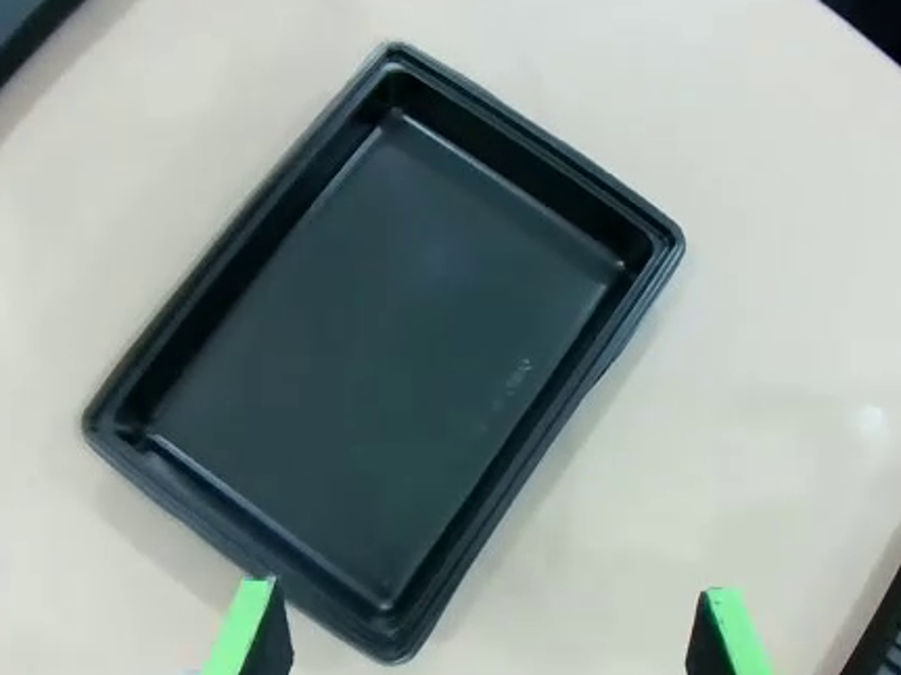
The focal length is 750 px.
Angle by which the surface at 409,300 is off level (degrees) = 1
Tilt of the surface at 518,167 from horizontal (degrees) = 77
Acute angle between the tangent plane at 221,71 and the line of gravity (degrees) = 90
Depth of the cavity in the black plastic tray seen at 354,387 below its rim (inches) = 1.1
